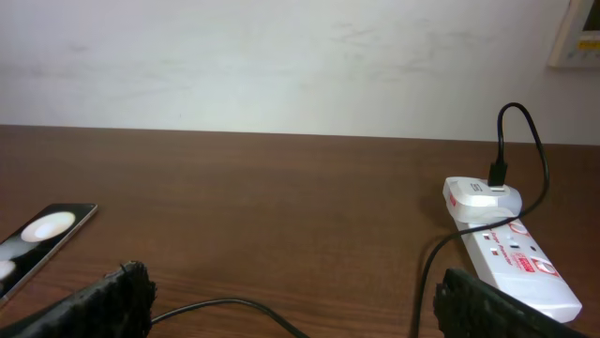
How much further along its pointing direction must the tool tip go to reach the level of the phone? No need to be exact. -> The phone is 22 cm ahead.
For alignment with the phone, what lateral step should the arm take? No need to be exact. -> Just about 31 cm left.
